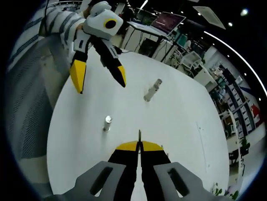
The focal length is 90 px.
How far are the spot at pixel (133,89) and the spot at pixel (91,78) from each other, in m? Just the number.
0.156
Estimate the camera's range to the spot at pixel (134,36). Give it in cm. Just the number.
154.0
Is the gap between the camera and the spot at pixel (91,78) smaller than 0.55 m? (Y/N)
Y.
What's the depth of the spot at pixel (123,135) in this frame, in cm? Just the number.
20.9
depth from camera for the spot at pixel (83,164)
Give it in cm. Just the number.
13.0
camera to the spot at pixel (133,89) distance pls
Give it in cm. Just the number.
31.3
